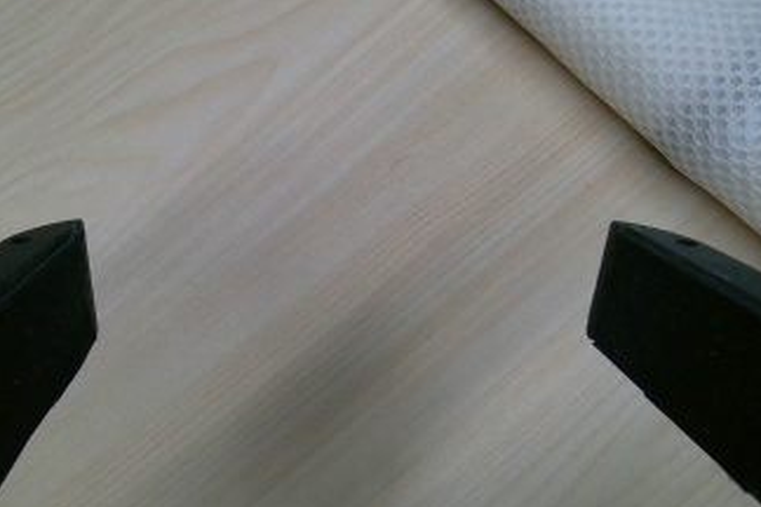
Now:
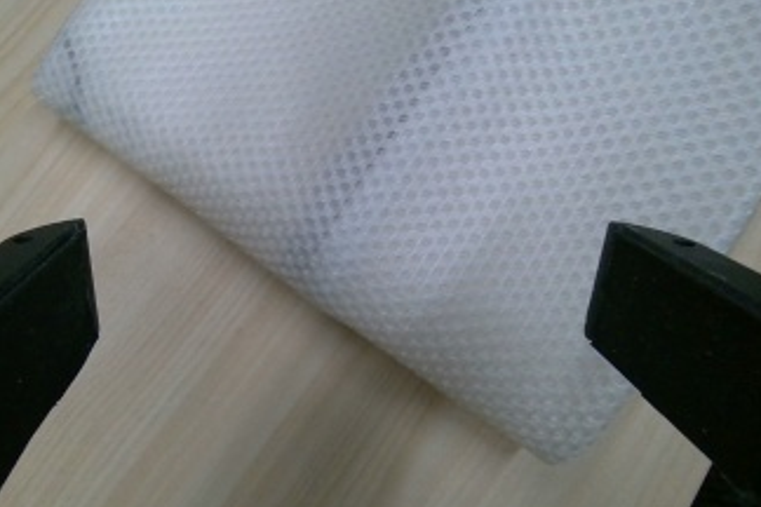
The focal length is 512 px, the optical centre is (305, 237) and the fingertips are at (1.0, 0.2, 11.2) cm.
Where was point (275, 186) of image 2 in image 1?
[674, 54]
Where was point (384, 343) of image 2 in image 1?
[757, 219]
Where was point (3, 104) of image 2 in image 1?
out of view
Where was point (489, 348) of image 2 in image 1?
out of view
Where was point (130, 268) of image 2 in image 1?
[490, 108]
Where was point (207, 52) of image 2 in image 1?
out of view
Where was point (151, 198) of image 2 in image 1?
[522, 47]
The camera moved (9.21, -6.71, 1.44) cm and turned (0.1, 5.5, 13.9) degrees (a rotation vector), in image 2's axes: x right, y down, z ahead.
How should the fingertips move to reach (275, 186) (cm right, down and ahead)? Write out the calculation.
Match in image 1: (674, 54)
Lens distortion: small
Corrected for the turn = (674, 54) rotated by (-0.1, -5.5, -13.9) degrees = (554, -8)
Disparity in x = 554 - 275 = 279 px
Pixels from centre = 554 - 305 = 249 px
Depth = (focal length × move right - pixels from centre × move ahead) / disparity = (512 × 9.21 - 249 × 1.44) / 279 = (4715.52 - 358.56) / 279 = 4356.96 / 279 = 15.6 cm
Right of the camera = (x - centre x) × depth / focal length = (275 - 305) × 15.6 / 512 = -0.9 cm
Down from the camera = (y - centre y) × depth / focal length = (186 - 237) × 15.6 / 512 = -1.6 cm
Offset = (right, down, depth) - fingertips = (-0.9, -1.6, 15.6) - (1.0, 0.2, 11.2) = (-1.9, -1.8, 4.4) cm
If I closed now, would that point be between the fingertips? no
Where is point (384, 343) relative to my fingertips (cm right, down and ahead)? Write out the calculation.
Match in image 1: (757, 219)
Lens distortion: small
Corrected for the turn = (757, 219) rotated by (-0.1, -5.5, -13.9) degrees = (661, 127)
Disparity in x = 661 - 384 = 277 px
Pixels from centre = 661 - 305 = 356 px
Depth = (focal length × move right - pixels from centre × move ahead) / disparity = (512 × 9.21 - 356 × 1.44) / 277 = (4715.52 - 512.64) / 277 = 4202.88 / 277 = 15.2 cm
Right of the camera = (x - centre x) × depth / focal length = (384 - 305) × 15.2 / 512 = 2.3 cm
Down from the camera = (y - centre y) × depth / focal length = (343 - 237) × 15.2 / 512 = 3.1 cm
Offset = (right, down, depth) - fingertips = (2.3, 3.1, 15.2) - (1.0, 0.2, 11.2) = (1.3, 2.9, 4.0) cm
If I closed now, would that point be between the fingertips? no
